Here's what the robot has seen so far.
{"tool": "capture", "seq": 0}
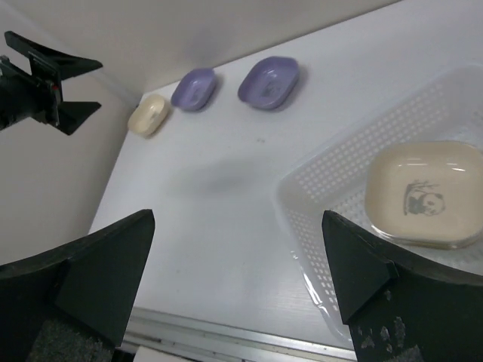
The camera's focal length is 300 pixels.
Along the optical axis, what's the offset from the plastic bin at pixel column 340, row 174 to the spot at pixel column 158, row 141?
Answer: 40.5 cm
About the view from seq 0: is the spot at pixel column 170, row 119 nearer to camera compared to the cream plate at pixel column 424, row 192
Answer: no
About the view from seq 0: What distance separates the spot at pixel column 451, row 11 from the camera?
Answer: 56.6 cm
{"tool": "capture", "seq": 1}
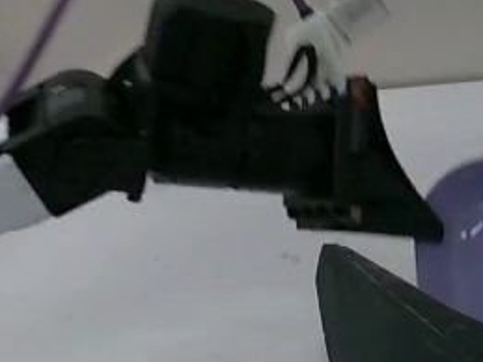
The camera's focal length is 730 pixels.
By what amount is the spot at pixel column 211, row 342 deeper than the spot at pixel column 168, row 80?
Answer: 37.0 cm
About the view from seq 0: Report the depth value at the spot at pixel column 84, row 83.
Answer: 97.4 cm
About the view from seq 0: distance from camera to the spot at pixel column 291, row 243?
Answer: 41.3 cm
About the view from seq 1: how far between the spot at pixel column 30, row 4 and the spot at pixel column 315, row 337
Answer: 70.3 cm
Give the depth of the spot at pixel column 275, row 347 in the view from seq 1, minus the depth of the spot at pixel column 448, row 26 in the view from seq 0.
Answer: 20.1 cm
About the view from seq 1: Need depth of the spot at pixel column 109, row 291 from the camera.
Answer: 89.8 cm
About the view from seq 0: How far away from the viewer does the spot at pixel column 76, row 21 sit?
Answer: 83.7 cm
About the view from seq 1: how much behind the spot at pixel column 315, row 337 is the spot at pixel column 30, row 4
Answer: 37.4 cm
